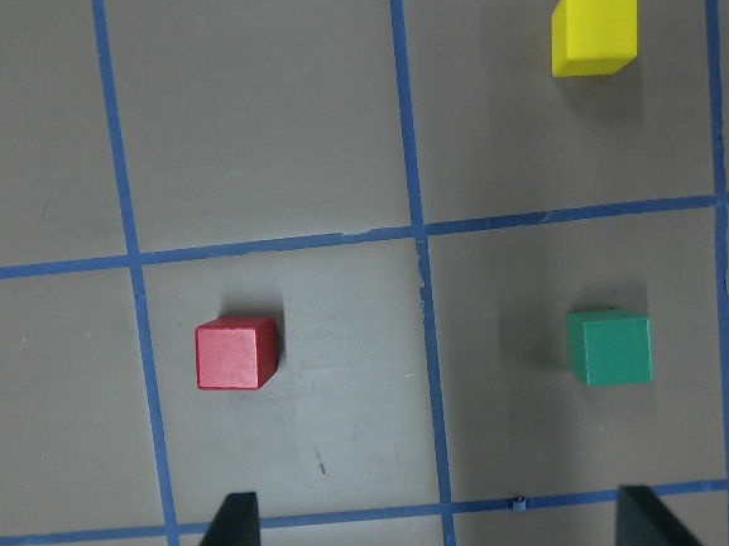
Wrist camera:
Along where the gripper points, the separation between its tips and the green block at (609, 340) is 27.2 cm.
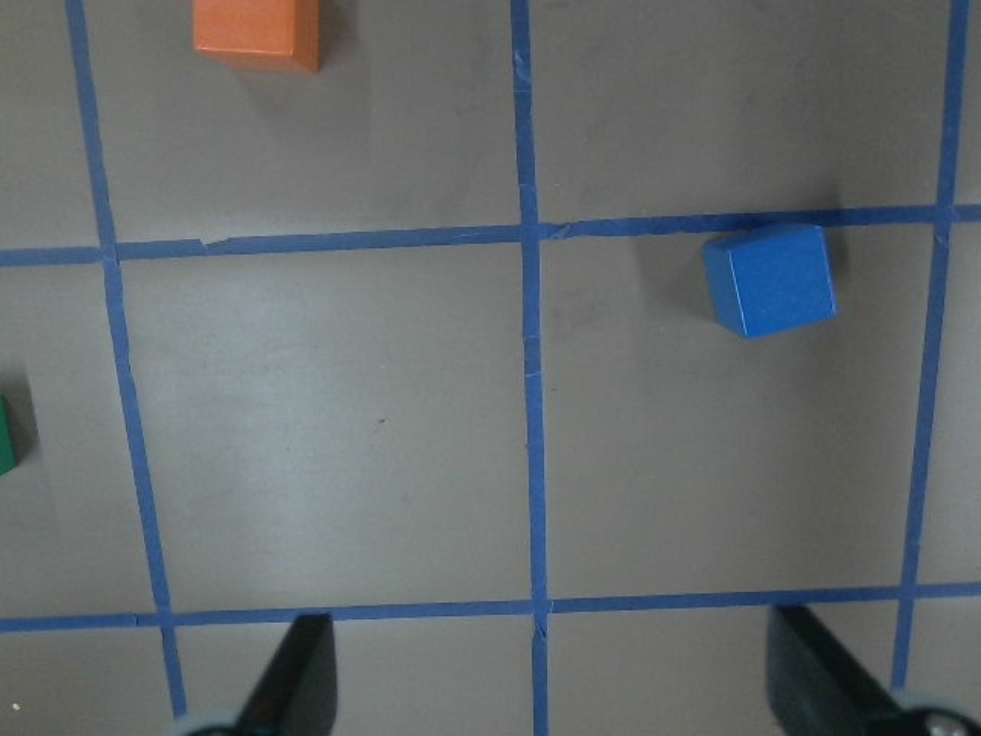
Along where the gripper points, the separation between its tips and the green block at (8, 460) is 27.2 cm.
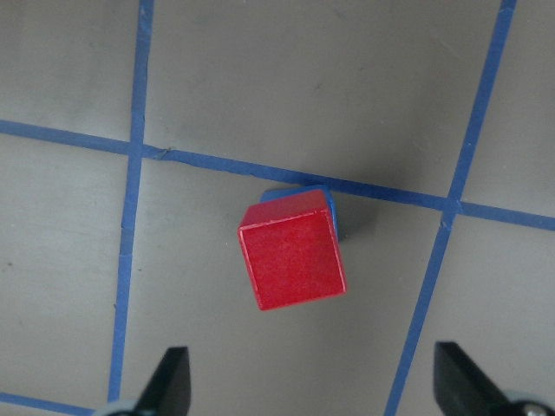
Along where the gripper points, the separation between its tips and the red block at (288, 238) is 5.3 cm.
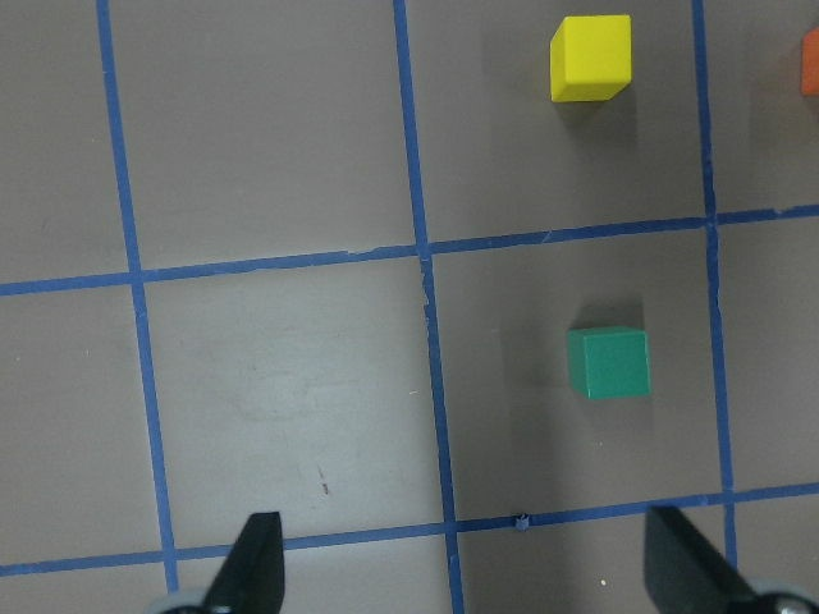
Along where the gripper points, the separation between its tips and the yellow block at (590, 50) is 30.1 cm.
